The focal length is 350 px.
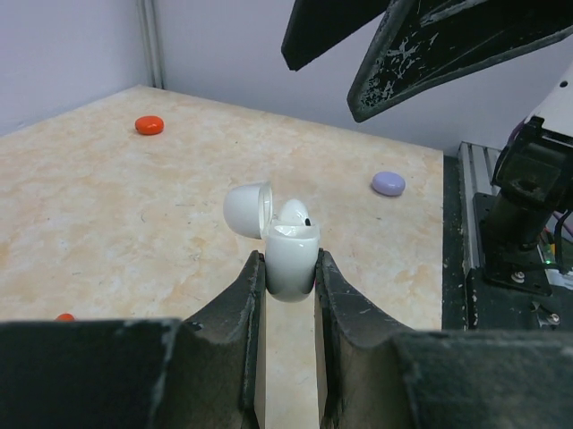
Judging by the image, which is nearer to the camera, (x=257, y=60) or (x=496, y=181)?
(x=496, y=181)

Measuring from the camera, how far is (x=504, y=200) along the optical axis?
424 mm

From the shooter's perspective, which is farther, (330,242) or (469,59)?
(330,242)

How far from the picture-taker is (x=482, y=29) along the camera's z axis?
120 millimetres

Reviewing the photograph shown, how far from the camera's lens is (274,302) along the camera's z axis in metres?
0.347

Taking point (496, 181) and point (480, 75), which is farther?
point (480, 75)

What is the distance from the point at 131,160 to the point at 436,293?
1.546ft

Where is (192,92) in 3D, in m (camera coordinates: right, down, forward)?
(-0.244, -0.305, 0.865)

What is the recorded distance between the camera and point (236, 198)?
0.129m

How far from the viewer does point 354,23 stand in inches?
6.94

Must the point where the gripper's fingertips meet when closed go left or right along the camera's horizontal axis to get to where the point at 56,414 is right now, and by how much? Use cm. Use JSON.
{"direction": "left", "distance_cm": 2.1}

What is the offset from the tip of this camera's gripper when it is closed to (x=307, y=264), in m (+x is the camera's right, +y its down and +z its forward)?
(0.005, -0.001, -0.024)

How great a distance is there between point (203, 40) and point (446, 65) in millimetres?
782

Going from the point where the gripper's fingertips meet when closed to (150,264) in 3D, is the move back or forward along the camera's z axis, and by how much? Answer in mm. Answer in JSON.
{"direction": "forward", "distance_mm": 223}

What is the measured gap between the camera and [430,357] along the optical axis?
0.035 m

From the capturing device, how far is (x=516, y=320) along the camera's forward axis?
350mm

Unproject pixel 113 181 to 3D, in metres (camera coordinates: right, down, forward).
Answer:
(-0.251, -0.047, 0.490)

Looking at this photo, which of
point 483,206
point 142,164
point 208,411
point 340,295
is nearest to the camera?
point 208,411

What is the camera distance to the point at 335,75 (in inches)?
28.14

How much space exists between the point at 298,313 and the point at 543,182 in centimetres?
28.8

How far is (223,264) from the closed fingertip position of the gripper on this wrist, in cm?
24.8

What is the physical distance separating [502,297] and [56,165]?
0.612 m

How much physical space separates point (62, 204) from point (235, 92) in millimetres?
495

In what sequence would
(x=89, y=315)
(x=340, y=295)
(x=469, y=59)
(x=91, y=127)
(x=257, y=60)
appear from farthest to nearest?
(x=257, y=60), (x=91, y=127), (x=89, y=315), (x=469, y=59), (x=340, y=295)

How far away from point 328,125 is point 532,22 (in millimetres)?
621

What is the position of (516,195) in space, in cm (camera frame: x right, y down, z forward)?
(25.9, -2.3, 40.0)

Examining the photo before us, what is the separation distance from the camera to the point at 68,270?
35.5cm
